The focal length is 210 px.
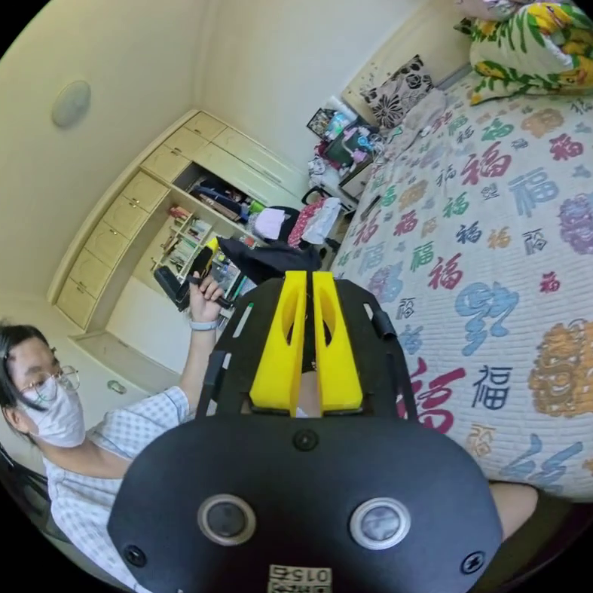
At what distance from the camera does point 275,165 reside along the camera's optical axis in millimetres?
2408

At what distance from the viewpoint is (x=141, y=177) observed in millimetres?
1787

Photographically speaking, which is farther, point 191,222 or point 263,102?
point 191,222

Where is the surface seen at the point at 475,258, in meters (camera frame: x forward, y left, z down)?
(0.367, -0.404, -0.077)

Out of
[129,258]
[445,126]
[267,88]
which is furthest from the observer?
[129,258]

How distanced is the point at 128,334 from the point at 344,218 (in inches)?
118.22

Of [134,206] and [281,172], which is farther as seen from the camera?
[281,172]

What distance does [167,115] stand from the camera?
5.486 feet

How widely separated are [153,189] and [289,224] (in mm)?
1634

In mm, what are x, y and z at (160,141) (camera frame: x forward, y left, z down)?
(1784, 1661, -1785)

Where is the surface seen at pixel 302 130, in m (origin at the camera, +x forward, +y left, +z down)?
(1.937, -0.045, -1.871)

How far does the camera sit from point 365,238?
0.913 meters

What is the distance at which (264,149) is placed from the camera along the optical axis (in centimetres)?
234.5

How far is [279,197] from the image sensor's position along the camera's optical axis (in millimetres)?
2429

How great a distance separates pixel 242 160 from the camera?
2230 millimetres

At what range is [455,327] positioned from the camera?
1.170 ft

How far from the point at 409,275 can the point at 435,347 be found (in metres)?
0.246

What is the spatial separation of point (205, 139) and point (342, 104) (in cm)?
169.5

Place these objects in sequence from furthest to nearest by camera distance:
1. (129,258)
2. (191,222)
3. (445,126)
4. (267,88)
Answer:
1. (191,222)
2. (129,258)
3. (267,88)
4. (445,126)

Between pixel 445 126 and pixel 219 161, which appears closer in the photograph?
pixel 445 126

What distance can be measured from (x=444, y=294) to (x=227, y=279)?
86.28 inches

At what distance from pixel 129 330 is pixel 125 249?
3.521 ft

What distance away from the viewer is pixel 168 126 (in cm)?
184.8
